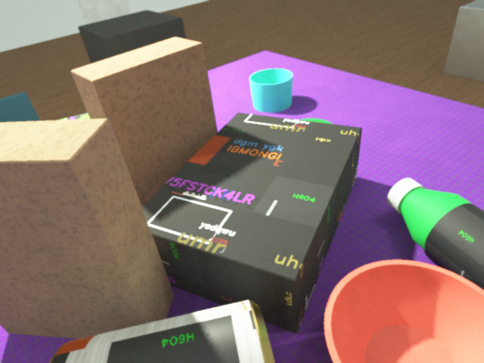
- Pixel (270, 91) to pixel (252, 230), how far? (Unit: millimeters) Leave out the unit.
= 302
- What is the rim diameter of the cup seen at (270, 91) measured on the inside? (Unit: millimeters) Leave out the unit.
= 61
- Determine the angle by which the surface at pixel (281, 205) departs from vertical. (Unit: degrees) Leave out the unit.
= 90
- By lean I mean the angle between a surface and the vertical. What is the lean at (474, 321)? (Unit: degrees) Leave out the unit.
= 33
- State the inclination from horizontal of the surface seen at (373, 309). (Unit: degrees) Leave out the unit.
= 50
